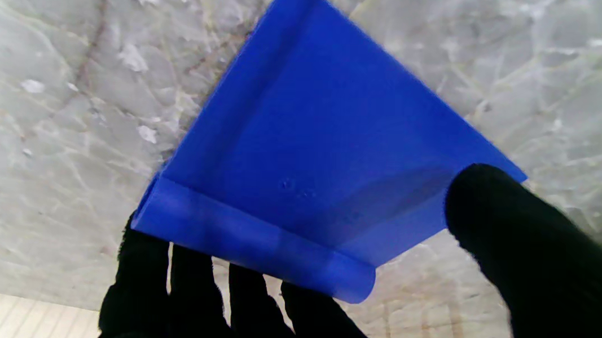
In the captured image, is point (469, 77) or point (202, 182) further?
point (202, 182)

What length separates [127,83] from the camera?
92 mm

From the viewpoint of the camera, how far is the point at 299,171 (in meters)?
0.108

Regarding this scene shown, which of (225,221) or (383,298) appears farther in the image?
(383,298)

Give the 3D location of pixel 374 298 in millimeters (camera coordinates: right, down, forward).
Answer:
(52, 92, 224)

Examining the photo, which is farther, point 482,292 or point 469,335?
point 469,335

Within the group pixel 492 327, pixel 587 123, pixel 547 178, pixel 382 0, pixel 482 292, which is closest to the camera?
pixel 382 0

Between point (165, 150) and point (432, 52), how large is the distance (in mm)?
96

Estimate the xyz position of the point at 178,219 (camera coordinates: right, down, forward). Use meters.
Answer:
(-0.043, 0.018, 0.108)

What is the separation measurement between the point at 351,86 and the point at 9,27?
0.096 meters

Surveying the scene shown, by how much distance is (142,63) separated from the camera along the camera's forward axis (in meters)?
0.087

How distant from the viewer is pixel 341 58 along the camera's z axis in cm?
8.2

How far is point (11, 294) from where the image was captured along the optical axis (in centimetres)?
26.7

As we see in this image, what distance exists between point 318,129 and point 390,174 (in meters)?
0.034

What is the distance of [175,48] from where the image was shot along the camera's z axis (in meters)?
0.083

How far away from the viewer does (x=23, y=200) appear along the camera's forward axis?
0.145 m

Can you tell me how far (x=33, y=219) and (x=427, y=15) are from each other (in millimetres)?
207

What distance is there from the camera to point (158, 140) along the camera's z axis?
0.111 m

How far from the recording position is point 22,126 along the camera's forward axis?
107 millimetres

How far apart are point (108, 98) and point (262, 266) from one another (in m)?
0.081

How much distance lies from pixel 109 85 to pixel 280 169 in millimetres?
61

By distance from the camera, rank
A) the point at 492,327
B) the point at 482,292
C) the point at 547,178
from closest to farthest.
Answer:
the point at 547,178 < the point at 482,292 < the point at 492,327

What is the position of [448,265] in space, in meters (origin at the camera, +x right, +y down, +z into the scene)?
(0.083, 0.055, 0.179)
